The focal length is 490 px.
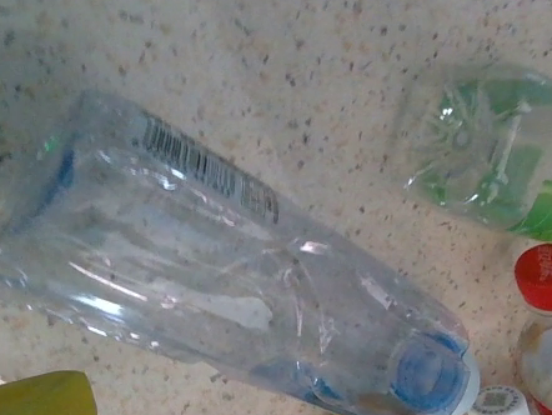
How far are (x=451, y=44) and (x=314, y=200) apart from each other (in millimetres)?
89

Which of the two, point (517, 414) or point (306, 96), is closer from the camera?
point (306, 96)

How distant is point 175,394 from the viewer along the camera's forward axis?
182mm

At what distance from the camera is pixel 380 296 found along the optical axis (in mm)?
178

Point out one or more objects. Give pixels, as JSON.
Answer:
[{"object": "clear bottle", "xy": [222, 284]}]

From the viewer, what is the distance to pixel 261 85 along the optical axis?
0.169 metres

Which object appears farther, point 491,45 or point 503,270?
point 503,270

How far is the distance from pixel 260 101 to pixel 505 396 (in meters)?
0.193

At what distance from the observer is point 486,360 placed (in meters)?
0.258

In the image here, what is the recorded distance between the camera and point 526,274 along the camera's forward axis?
8.42 inches

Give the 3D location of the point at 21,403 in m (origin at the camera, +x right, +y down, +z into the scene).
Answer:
(-0.040, 0.031, 0.079)

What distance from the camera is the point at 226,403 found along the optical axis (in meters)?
0.192

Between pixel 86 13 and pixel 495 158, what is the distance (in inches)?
5.11

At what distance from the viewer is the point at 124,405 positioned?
0.573 feet

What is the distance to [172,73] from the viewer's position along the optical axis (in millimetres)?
157

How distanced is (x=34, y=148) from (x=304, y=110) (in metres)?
0.087

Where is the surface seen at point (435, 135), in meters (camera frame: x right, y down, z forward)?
(0.058, -0.026, 0.173)

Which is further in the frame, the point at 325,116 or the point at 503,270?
the point at 503,270
